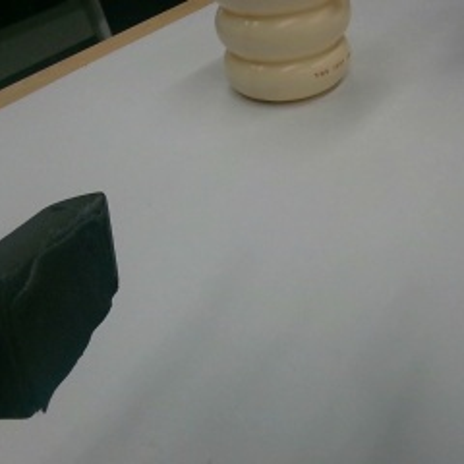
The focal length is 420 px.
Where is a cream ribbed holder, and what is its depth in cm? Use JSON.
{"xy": [281, 33], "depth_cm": 28.8}
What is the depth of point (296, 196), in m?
0.252
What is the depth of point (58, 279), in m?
0.073
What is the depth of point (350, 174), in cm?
26.0
